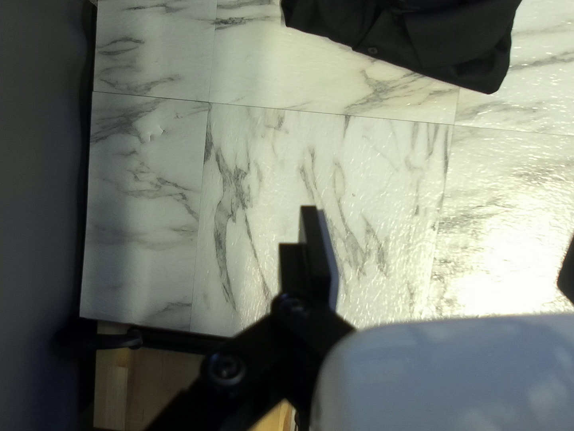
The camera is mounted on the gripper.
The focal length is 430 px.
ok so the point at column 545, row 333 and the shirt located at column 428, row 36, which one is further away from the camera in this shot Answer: shirt located at column 428, row 36
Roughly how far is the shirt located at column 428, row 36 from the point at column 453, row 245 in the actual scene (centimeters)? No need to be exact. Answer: 25
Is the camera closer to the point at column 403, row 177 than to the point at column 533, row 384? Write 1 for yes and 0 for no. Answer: 0
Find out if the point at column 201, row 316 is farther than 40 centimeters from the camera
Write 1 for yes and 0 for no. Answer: 1
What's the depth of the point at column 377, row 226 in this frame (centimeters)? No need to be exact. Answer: 56
